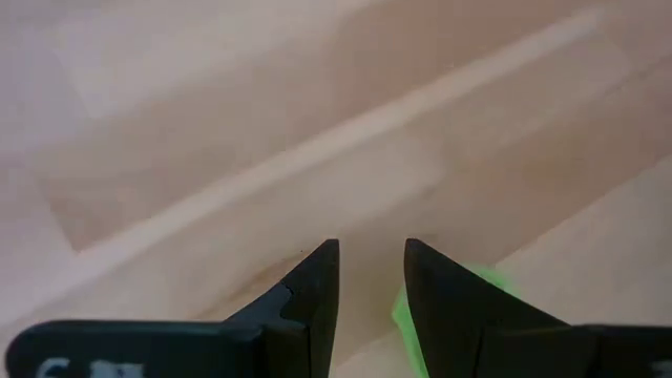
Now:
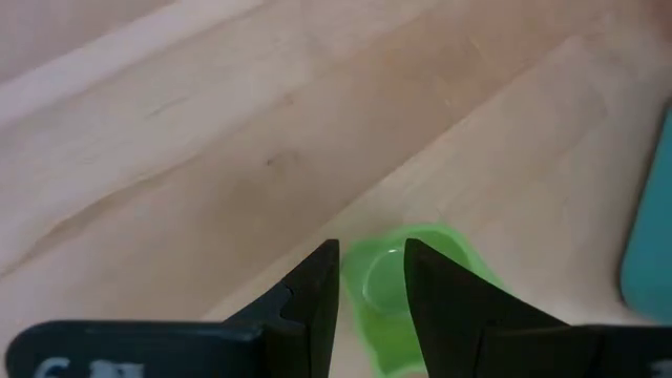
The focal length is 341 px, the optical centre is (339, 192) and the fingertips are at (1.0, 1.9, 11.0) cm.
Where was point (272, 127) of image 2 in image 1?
[414, 215]
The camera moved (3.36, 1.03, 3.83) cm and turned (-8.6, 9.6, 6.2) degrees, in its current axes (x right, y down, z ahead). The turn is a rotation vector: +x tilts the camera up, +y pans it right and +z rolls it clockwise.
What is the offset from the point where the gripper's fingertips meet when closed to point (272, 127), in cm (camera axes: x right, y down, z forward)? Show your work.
In image 1: (414, 215)
Lens distortion: small
Without the rotation = (414, 215) rotated by (8.6, -9.6, -6.2) degrees = (355, 159)
Shift in x = 355 - 272 = 83 px
Pixels from centre = 355 - 339 = 16 px
Depth = (focal length · move right - pixels from centre · move ahead) / shift = (341 · 3.36 - 16 · 3.83) / 83 = (1145.76 - 61.28) / 83 = 1084.48 / 83 = 13.1 cm
Right of the camera = (x - centre x) · depth / focal length = (272 - 339) · 13.1 / 341 = -2.6 cm
Down from the camera = (y - centre y) · depth / focal length = (127 - 192) · 13.1 / 341 = -2.5 cm
Offset = (right, down, depth) - fingertips = (-2.6, -2.5, 13.1) - (1.0, 1.9, 11.0) = (-3.6, -4.4, 2.1) cm
Would closing now pinch that exact spot? no
